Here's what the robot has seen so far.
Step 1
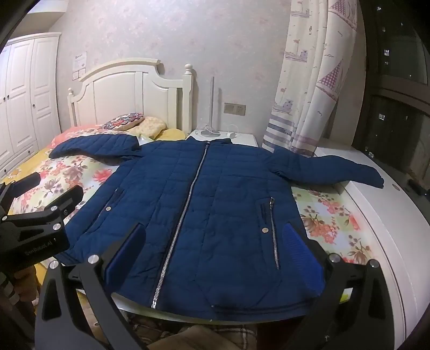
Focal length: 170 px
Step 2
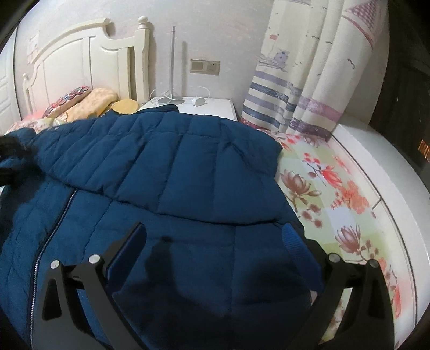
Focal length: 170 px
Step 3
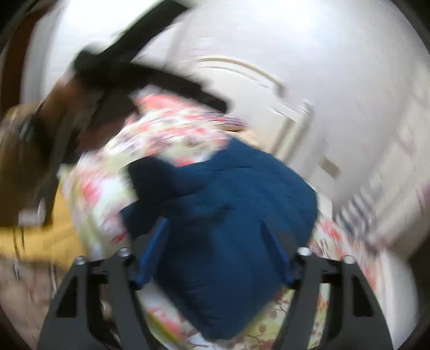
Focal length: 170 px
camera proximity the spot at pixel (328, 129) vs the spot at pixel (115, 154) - the spot at pixel (115, 154)
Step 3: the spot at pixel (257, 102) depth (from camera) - 124 centimeters
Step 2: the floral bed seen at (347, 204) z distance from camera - 21 centimeters
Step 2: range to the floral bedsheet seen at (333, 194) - 22 centimeters
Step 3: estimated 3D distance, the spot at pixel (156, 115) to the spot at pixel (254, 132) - 95 centimeters
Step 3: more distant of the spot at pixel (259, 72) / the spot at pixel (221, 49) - the spot at pixel (221, 49)
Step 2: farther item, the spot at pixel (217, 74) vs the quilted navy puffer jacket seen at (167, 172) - the spot at pixel (217, 74)
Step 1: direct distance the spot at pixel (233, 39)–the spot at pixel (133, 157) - 117 centimeters
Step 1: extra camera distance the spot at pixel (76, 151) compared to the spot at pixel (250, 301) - 30 centimeters
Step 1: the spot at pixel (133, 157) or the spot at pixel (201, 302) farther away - the spot at pixel (133, 157)
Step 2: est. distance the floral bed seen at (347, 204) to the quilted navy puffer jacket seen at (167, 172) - 28 centimeters
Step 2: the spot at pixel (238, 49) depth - 74 centimeters
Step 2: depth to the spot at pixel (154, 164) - 19 centimeters
